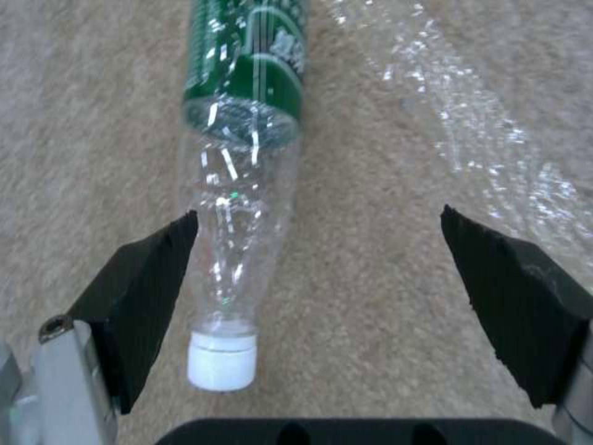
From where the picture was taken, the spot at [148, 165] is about 8 inches away.
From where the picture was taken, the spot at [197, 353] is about 5 inches away.
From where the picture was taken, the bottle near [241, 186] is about 5 inches away.
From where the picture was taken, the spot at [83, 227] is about 8 inches away.
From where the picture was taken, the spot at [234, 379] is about 5 inches away.
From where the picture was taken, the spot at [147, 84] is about 8 inches away.
